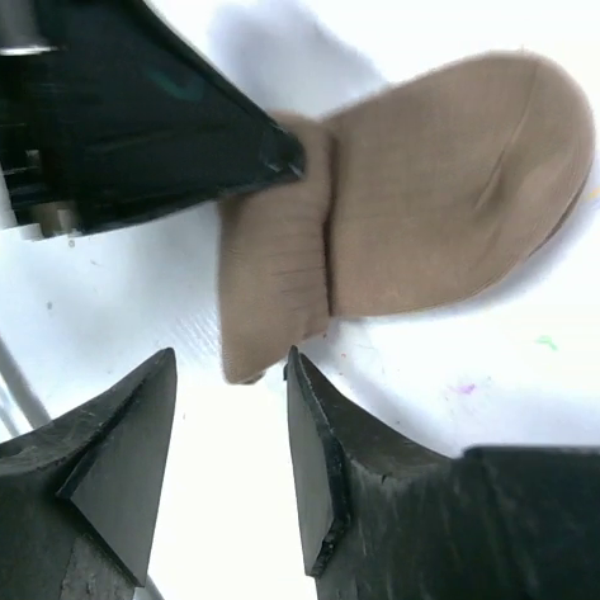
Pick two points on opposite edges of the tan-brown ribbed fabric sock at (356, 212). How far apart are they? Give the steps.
True span ≈ 12.9 cm
Opposite edges: (220, 264), (592, 125)
Apparent span = √((592 - 220)² + (264 - 125)²) = 397 px
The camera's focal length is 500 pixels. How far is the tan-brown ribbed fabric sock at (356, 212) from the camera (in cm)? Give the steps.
Distance from the camera = focal length · true span / apparent span = 500 · 12.9 / 397 = 16.2 cm
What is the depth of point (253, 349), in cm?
18.1
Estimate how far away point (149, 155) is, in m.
0.15
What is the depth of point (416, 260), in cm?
17.9
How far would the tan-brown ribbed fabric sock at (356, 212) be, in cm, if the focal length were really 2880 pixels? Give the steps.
Distance from the camera = focal length · true span / apparent span = 2880 · 12.9 / 397 = 93.6 cm
